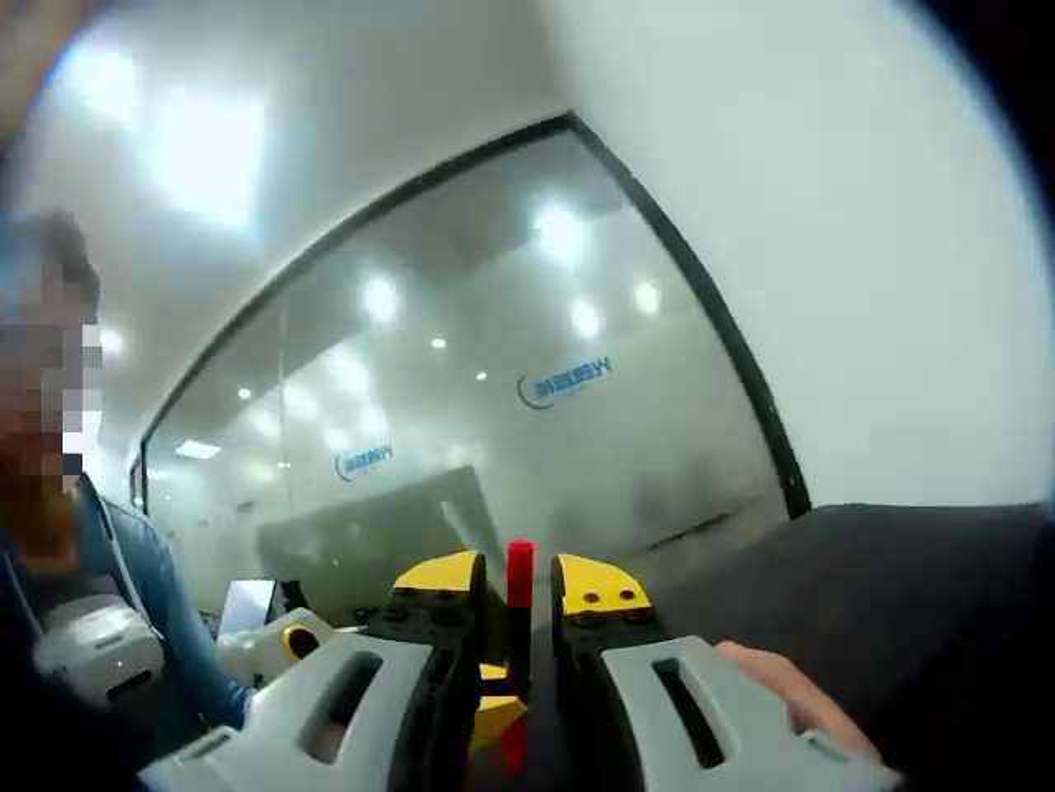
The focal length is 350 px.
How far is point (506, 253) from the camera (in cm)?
102.6
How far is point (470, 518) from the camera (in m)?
0.871
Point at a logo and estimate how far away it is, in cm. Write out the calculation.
Pixel: (539, 391)
Edges: (520, 396), (604, 375)
Apparent span = √((604 − 520)² + (396 − 375)²) = 87 px
True span ≈ 22.3 cm
Depth = focal length × true span ÷ apparent span = 350 × 22.3 ÷ 87 = 89.7 cm
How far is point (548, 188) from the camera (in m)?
1.057
